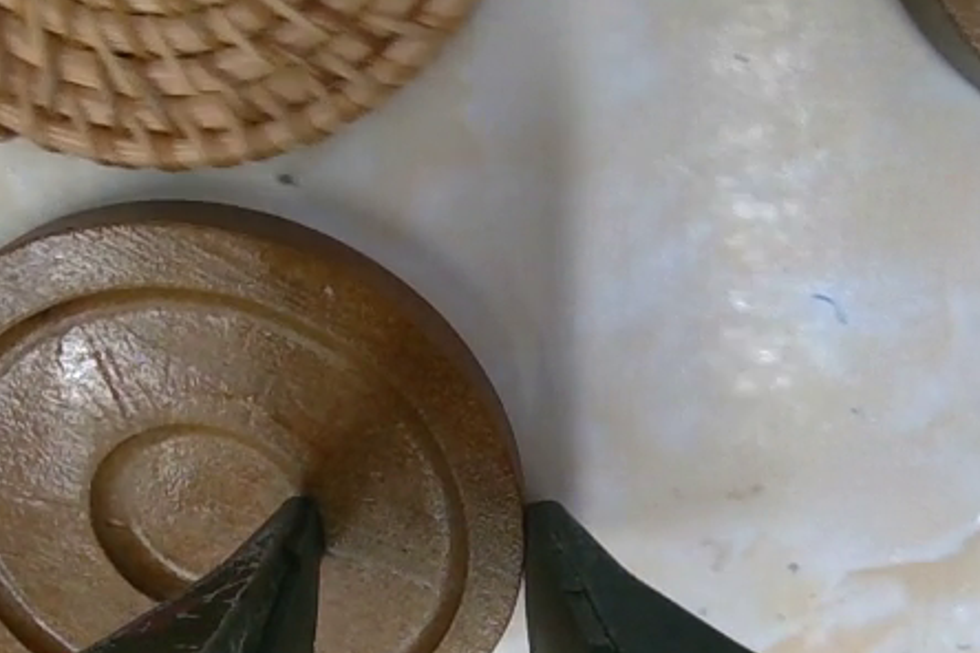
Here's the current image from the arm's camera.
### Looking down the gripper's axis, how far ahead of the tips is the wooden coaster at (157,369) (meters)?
0.010

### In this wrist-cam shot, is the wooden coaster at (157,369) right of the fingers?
No.

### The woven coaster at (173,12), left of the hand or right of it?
left

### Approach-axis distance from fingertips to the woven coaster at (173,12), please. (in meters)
0.030

